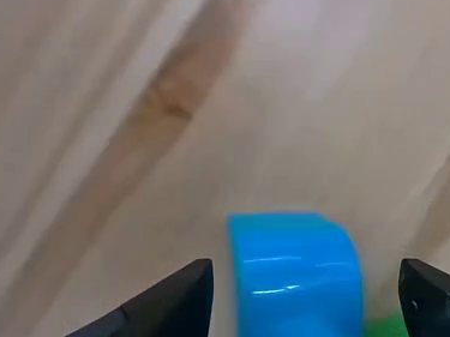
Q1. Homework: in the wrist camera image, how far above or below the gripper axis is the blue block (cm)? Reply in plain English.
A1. Looks like 0.1 centimeters down.

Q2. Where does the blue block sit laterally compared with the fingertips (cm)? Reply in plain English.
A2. It's 0.5 centimeters to the left.

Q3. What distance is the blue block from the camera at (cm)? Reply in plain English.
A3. Estimated at 9.8 centimeters.

